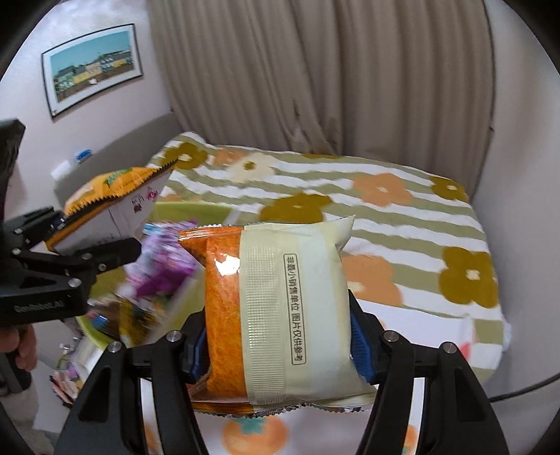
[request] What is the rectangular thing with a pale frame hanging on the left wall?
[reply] It is a framed picture of an outdoor scene.
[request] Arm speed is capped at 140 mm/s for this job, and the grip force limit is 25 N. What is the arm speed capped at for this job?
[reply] 140 mm/s
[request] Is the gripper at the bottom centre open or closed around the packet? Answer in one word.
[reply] Closed
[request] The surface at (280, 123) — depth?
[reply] 120.6 cm
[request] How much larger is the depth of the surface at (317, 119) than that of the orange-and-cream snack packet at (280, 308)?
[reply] 98.3 cm
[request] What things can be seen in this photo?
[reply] Snack packets, black grippers, a bed, curtains, a framed picture, an open box
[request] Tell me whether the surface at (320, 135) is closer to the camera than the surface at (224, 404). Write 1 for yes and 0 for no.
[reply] 0
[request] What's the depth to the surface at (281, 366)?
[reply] 7.3 cm
